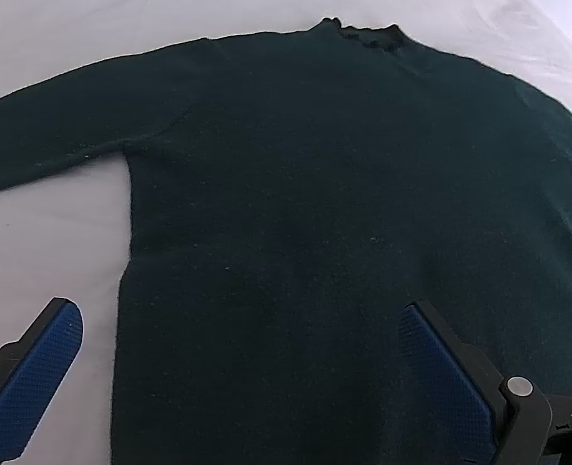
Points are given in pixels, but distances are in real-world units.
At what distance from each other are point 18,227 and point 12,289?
5.5cm

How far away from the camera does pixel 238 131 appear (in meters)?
0.332

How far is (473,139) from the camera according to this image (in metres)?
0.382

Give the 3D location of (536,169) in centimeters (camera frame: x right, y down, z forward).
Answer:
(29.1, -6.5, 37.5)

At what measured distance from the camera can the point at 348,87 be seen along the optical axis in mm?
391

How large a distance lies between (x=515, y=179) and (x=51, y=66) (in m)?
0.553

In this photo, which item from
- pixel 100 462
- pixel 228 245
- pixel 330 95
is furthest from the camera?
pixel 330 95

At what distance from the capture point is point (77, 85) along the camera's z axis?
1.090ft

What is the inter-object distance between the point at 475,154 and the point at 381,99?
0.118 metres

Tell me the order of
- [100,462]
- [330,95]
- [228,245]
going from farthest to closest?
[330,95] > [228,245] > [100,462]

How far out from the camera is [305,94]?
37.4cm

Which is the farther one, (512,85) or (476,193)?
(512,85)

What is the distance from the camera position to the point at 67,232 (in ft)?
0.861

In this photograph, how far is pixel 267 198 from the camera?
30.1 cm

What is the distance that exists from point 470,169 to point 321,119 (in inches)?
6.28

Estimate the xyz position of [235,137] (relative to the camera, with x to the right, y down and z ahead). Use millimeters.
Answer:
(-44, -83, 328)

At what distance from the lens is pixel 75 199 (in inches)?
10.93

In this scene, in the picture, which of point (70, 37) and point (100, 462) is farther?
point (70, 37)

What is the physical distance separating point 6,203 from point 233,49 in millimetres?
290

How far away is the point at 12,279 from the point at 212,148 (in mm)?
195

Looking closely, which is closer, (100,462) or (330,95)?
(100,462)

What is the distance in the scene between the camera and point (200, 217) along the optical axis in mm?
283

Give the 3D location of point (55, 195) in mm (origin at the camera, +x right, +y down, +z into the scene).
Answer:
(-188, -28, 276)
